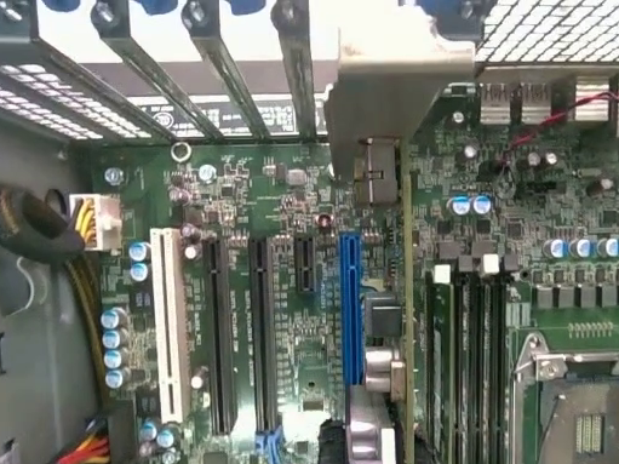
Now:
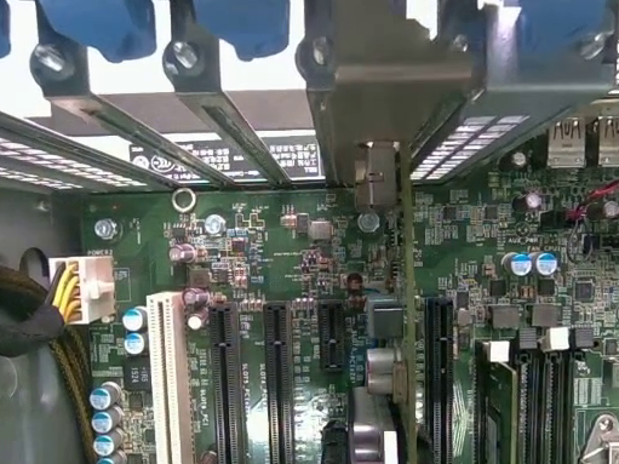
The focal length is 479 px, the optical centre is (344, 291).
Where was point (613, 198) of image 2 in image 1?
[537, 152]
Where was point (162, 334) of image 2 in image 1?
[163, 263]
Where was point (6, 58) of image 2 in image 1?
[75, 11]
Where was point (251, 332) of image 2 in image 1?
[237, 264]
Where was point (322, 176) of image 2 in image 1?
[297, 132]
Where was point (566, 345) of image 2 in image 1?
[496, 269]
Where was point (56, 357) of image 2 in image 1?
[72, 284]
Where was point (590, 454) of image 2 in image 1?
[521, 367]
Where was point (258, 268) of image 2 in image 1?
[244, 210]
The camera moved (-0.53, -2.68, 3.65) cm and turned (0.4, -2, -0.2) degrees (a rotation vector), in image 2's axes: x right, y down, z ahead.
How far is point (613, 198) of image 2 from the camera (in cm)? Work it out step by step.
Match in image 1: (537, 152)
Lens distortion: small
Corrected for the turn = (537, 152) rotated by (-0.4, 2, 0.2) degrees = (557, 154)
Shift in x = 557 - 613 = -56 px
Pixels from centre = 557 - 344 = 213 px
Depth = (focal length * move right - pixels from centre * move ahead) / shift = (479 * (-0.53) - 213 * 3.65) / (-56) = (-253.87 - 777.45) / (-56) = -1031.32 / (-56) = 18.4 cm
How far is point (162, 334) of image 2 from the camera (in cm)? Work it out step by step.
Match in image 1: (163, 263)
Lens distortion: small
Corrected for the turn = (163, 263) rotated by (-0.4, 2, 0.2) degrees = (182, 266)
Shift in y = 266 - 334 = -68 px
Pixels from centre = 266 - 291 = -25 px
Depth = (focal length * move down - pixels from centre * move ahead) / shift = (479 * (-2.68) - (-25) * 3.65) / (-68) = (-1283.72 - (-91.25)) / (-68) = -1192.47 / (-68) = 17.5 cm
